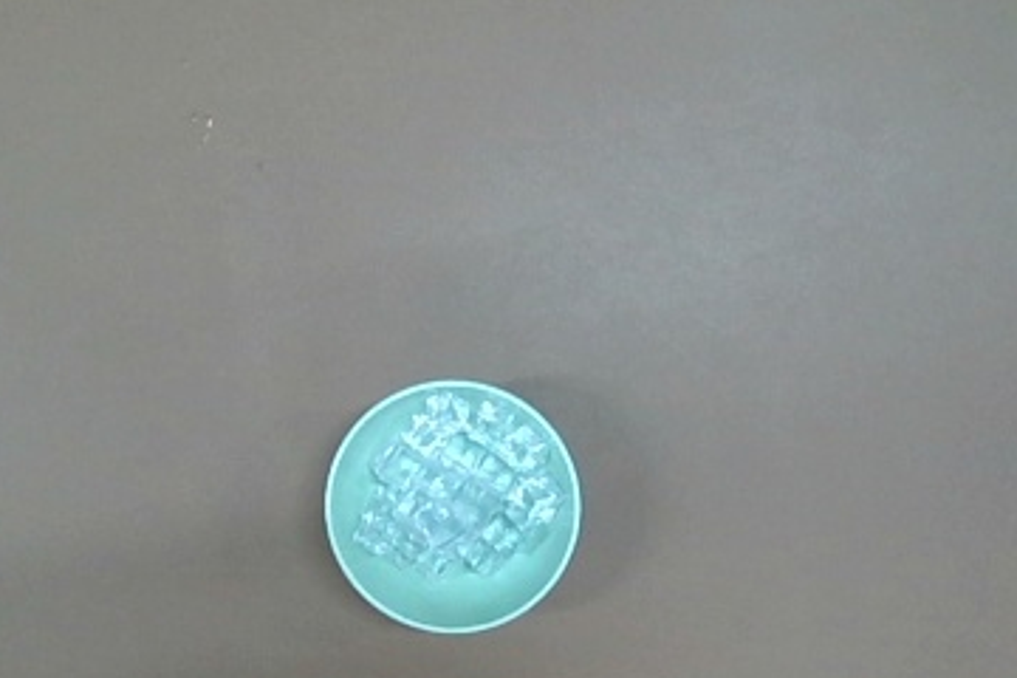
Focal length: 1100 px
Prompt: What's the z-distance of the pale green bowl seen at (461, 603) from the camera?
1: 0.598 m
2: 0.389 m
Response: 1: 0.598 m

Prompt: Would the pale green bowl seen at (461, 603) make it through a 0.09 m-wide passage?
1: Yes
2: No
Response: 2: No

